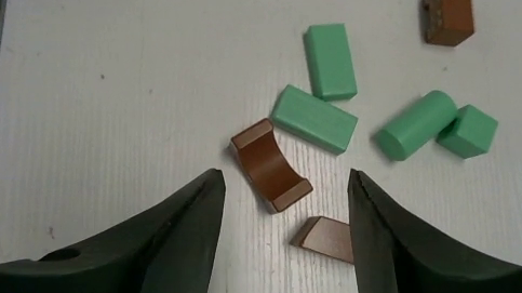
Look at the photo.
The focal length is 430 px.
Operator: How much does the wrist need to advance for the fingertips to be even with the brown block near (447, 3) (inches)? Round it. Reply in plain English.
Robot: 9 in more.
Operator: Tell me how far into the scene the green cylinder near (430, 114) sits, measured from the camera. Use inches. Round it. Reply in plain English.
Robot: Depth: 13 in.
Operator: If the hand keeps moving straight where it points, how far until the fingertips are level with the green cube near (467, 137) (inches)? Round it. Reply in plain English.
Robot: It's 5 in.
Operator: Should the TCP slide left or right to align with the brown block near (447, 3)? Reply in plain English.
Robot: Pretty sure it's right.
